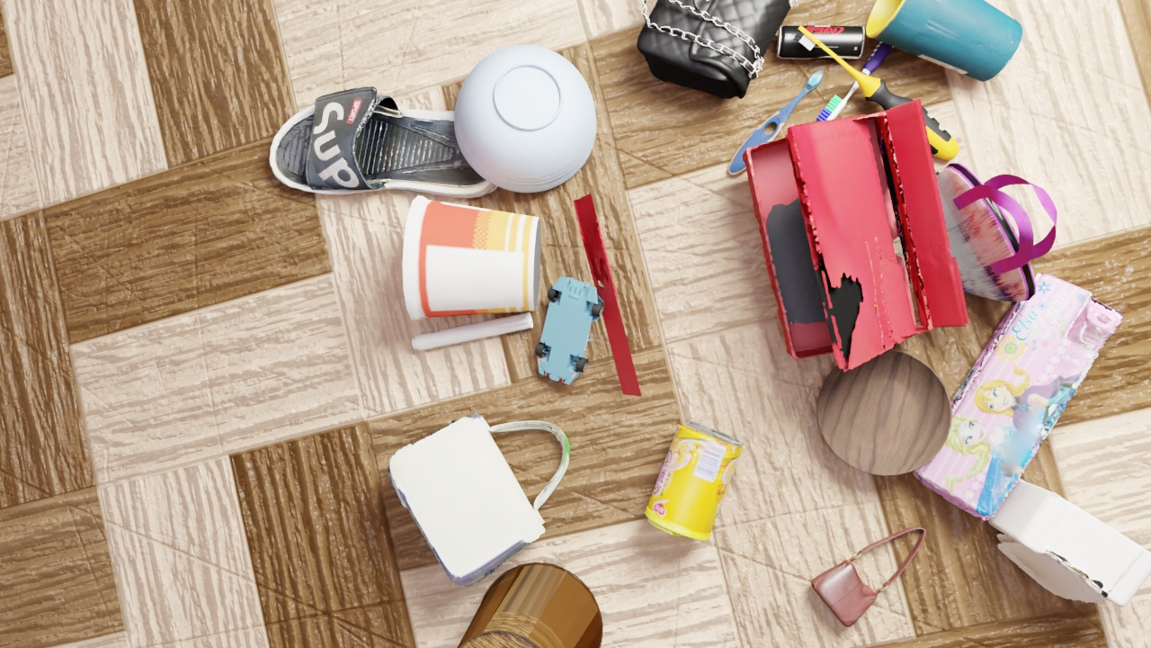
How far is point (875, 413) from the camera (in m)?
0.777
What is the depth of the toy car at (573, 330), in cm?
85.0
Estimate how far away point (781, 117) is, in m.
0.822
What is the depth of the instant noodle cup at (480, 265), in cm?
82.8
